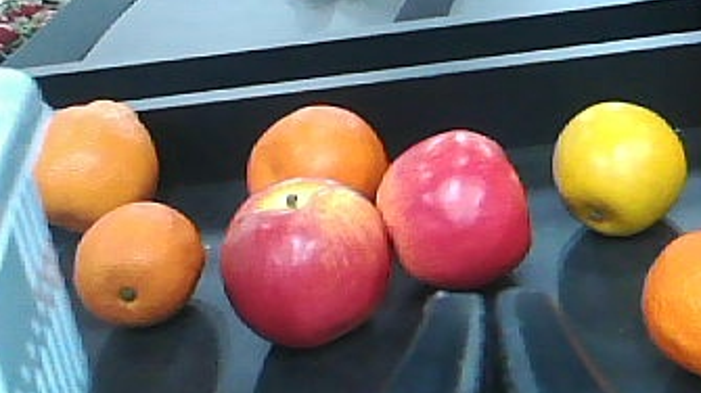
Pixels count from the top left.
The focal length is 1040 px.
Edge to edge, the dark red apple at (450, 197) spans 8 centimetres.
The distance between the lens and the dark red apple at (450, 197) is 59 centimetres.
